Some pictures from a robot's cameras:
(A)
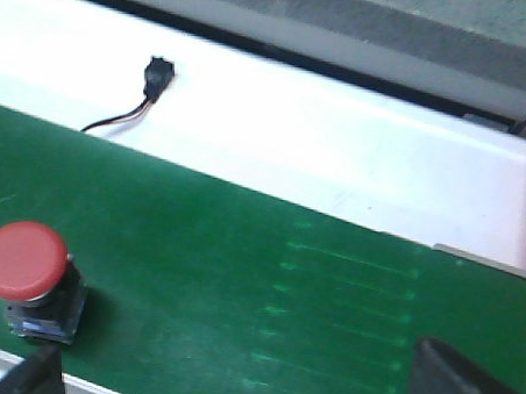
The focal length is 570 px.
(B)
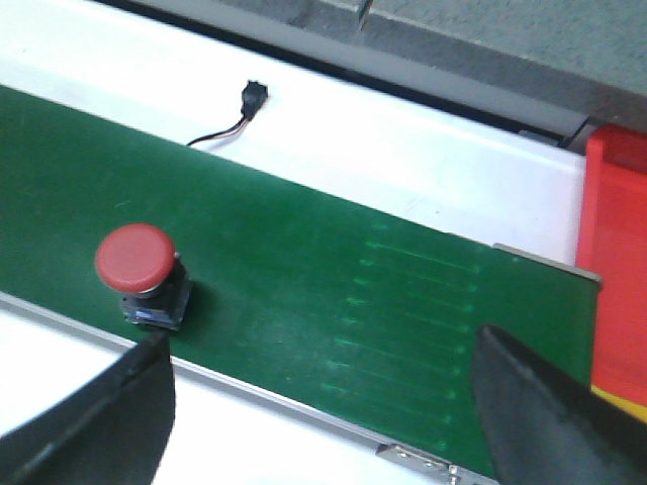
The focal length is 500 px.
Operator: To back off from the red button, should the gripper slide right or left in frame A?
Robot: right
